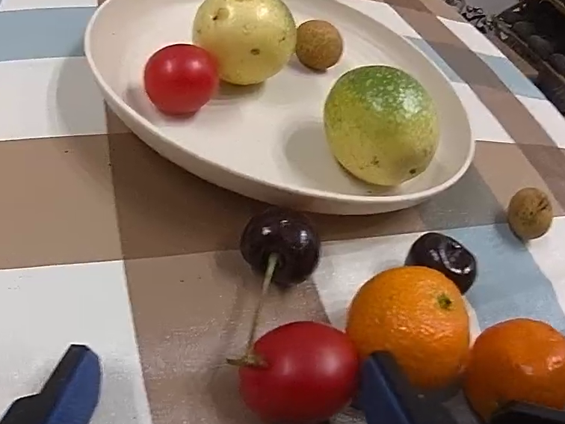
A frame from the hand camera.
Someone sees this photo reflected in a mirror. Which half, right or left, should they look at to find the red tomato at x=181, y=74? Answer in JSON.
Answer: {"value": "right"}
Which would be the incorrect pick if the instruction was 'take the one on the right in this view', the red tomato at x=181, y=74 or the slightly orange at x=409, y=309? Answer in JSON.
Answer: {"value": "the red tomato"}
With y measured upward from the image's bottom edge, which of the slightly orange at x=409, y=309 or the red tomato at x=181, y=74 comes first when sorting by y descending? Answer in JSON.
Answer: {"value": "the red tomato"}
